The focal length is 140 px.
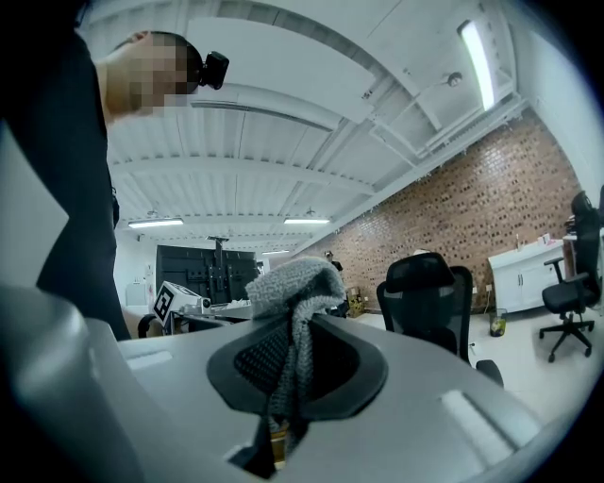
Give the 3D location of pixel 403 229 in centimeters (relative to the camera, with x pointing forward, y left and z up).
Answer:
(245.2, -196.2, 22.8)

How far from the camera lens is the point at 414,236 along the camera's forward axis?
7.380ft

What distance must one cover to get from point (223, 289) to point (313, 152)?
7.069 ft

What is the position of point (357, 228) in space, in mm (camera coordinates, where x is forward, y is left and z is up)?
(3522, -1392, 324)

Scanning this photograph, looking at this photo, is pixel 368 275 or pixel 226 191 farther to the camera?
pixel 368 275

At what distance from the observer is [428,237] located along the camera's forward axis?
200.8cm

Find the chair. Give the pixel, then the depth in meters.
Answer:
(425,292), 0.565 meters

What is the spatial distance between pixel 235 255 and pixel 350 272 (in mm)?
3069

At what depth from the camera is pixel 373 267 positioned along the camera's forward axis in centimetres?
311.8

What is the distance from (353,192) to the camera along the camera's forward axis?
3184 millimetres

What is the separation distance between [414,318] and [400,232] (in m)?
2.425

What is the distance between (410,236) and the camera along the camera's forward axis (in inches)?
91.84

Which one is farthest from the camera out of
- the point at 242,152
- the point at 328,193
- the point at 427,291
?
the point at 328,193

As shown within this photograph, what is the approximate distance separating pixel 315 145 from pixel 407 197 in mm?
1969

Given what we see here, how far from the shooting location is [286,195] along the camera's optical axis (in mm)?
2892

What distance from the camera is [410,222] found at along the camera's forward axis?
7.616 feet

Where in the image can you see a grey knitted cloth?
(293, 283)

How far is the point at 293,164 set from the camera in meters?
2.094
